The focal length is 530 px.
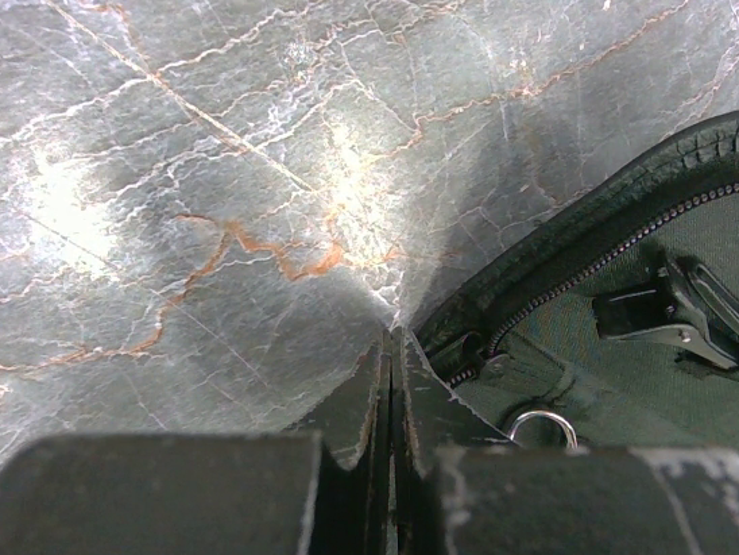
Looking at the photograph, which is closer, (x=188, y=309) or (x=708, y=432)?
(x=188, y=309)

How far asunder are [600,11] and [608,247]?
65 mm

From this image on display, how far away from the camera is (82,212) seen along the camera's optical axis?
117mm

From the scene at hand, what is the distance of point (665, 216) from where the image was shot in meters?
0.149

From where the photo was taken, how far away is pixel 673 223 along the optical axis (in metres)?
0.156

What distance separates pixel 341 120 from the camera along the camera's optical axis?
5.06 inches

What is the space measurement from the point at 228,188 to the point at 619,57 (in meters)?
0.115

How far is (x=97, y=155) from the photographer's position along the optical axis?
0.115 metres

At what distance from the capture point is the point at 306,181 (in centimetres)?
13.0

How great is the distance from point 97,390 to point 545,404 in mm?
136

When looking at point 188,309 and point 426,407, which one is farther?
point 188,309

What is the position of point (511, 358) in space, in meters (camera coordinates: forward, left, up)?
(0.164, -0.045, -0.025)

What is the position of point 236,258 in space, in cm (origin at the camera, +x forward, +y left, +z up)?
(13.1, 3.2, 0.5)

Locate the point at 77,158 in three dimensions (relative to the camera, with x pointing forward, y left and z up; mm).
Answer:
(114, 61, 25)

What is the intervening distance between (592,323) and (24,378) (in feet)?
0.514

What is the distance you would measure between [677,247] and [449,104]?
88mm

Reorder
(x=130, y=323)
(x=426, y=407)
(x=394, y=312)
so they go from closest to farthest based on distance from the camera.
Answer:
1. (x=426, y=407)
2. (x=130, y=323)
3. (x=394, y=312)

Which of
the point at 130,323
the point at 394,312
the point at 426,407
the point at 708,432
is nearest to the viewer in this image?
the point at 426,407

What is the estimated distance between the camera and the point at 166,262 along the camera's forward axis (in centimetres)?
12.6

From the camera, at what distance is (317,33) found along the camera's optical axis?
0.120 metres

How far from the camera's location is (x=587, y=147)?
0.153 m

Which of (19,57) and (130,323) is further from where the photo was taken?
(130,323)

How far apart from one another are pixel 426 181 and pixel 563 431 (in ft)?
0.354
